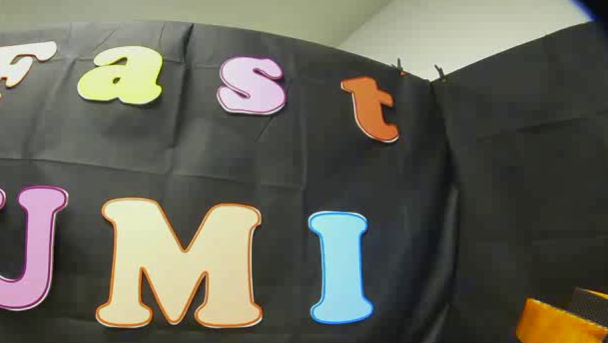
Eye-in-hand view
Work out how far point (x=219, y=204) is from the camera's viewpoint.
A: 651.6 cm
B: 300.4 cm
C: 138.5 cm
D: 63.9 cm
D: 63.9 cm
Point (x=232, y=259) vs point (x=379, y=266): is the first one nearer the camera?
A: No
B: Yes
B: Yes
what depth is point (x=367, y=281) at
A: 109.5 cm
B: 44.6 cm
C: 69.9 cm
C: 69.9 cm
